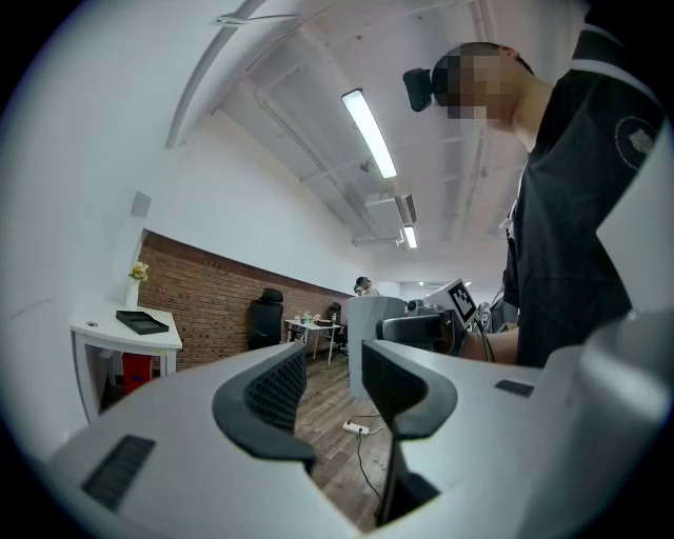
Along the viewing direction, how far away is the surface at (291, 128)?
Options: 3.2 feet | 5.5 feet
5.5 feet
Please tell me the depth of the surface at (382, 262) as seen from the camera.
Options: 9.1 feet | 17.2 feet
17.2 feet
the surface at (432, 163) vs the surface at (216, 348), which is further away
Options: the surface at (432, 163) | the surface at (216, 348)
the surface at (432, 163)
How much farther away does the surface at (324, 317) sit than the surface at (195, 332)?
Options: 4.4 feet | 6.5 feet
6.5 feet
